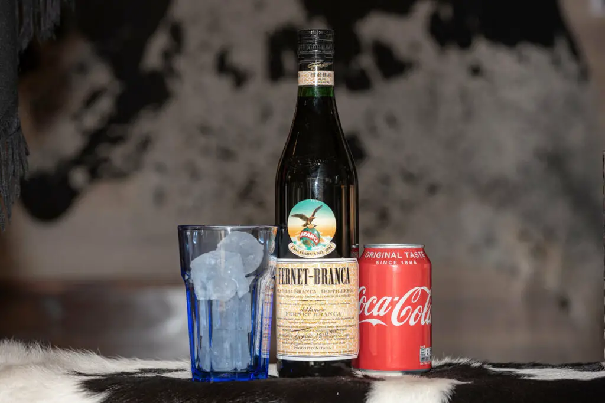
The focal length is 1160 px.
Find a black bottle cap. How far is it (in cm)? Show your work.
Position in the image: (316, 41)
Opposite edges: (298, 41), (333, 41)
Size in pixels = 333 - 298 = 35 px
Real size ≈ 3.2 cm
Distance from the camera = focal length × real size / size in pixels = 1160 × 3.2 / 35 = 106.1 cm
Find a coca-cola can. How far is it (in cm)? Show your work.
Position in the image: (395, 310)
Opposite edges: (394, 372), (395, 243)
Size in pixels = √((395 - 394)² + (372 - 243)²) = 129 px
Real size ≈ 11.4 cm
Distance from the camera = focal length × real size / size in pixels = 1160 × 11.4 / 129 = 102.5 cm
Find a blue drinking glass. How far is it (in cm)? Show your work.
Position in the image: (228, 299)
Opposite edges: (227, 225), (230, 380)
Size in pixels = √((230 - 227)² + (380 - 225)²) = 155 px
Real size ≈ 13.3 cm
Distance from the camera = focal length × real size / size in pixels = 1160 × 13.3 / 155 = 99.5 cm
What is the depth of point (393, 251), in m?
1.039
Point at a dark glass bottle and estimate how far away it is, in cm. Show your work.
Position in the image: (316, 225)
Opposite edges: (316, 29), (316, 375)
Size in pixels = 375 - 29 = 346 px
Real size ≈ 30.8 cm
Distance from the camera = focal length × real size / size in pixels = 1160 × 30.8 / 346 = 103.3 cm
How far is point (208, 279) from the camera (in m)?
0.995
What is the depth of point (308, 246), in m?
1.022
